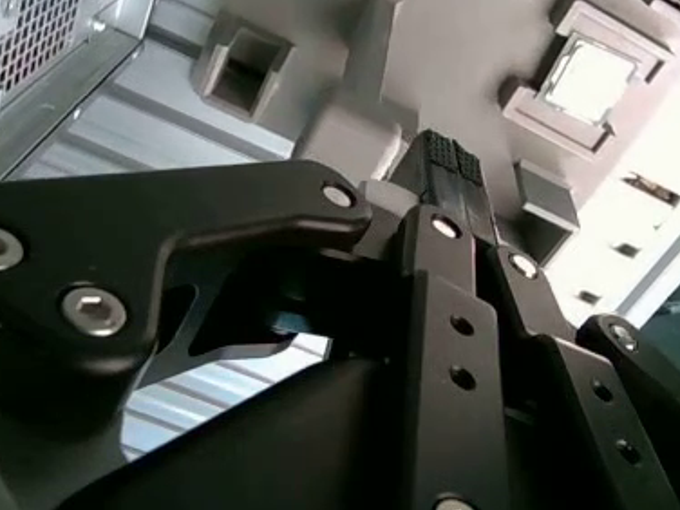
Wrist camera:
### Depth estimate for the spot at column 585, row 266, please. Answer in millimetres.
Maybe 420 millimetres.

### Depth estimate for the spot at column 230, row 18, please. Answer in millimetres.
Maybe 351 millimetres.

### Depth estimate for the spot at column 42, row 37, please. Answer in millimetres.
Maybe 268 millimetres.

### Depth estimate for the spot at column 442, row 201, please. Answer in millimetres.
Maybe 143 millimetres.

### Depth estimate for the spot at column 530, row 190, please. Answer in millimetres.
Maybe 358 millimetres.

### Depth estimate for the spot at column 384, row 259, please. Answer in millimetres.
Maybe 117 millimetres.

